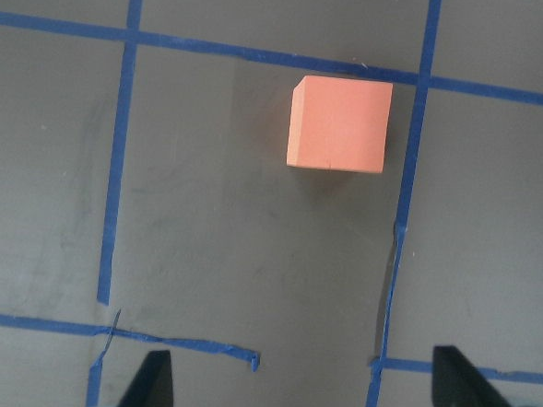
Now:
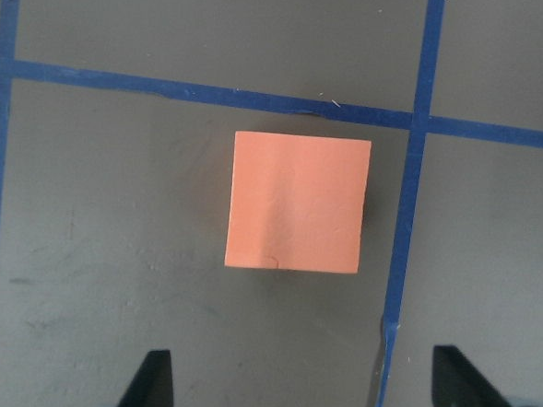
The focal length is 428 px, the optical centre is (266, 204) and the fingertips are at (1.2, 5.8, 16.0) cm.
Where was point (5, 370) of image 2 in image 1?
[124, 256]
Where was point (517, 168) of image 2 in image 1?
[493, 115]
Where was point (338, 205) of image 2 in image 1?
[370, 126]
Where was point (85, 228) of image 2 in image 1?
[185, 153]
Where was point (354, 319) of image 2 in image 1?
[374, 223]
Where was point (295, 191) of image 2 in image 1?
[342, 116]
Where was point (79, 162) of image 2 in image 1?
[183, 105]
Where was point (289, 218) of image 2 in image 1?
[338, 134]
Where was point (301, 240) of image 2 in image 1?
[345, 149]
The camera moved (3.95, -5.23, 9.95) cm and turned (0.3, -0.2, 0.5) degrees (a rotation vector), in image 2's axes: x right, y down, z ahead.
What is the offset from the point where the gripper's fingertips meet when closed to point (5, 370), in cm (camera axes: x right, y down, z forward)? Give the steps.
Match in image 1: (124, 256)
Lens distortion: small
With the camera's turn undone = (124, 256) rotated by (-0.3, 0.2, -0.5) degrees = (126, 259)
Parallax in x = 126 − 5 = 121 px
Pixels from centre = 126 − 266 = -140 px
Depth = (focal length × move right − pixels from centre × move ahead) / parallax = (428 × 3.95 − (-140) × 9.95) / 121 = (1690.6 − (-1393)) / 121 = 3083.6 / 121 = 25.5 cm
Right of the camera ≈ -15.7 cm
Down from the camera ≈ 10.0 cm
From the fingertips = (right, down, depth) − fingertips = (-15.7, 10.0, 25.5) − (1.2, 5.8, 16.0) = (-16.9, 4.2, 9.5) cm
If I closed now, would that point be between the fingertips? no
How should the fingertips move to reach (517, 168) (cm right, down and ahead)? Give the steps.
Match in image 1: (493, 115)
Lens distortion: small
With the camera's turn undone = (493, 115) rotated by (-0.3, 0.2, -0.5) degrees = (494, 115)
Parallax in y = 115 − 168 = -53 px
Pixels from centre = 115 − 204 = -89 px
Depth = (focal length × move down − pixels from centre × move ahead) / parallax = (428 × (-5.23) − (-89) × 9.95) / (-53) = (-2238.44 − (-885.55)) / (-53) = -1352.89 / (-53) = 25.5 cm
Right of the camera = (x − centre x) × depth / focal length = (517 − 266) × 25.5 / 428 = 15.0 cm
Down from the camera = (y − centre y) × depth / focal length = (168 − 204) × 25.5 / 428 = -2.1 cm
From the fingertips = (right, down, depth) − fingertips = (15.0, -2.1, 25.5) − (1.2, 5.8, 16.0) = (13.8, -7.9, 9.5) cm
If I closed now, would that point be between the fingertips? no
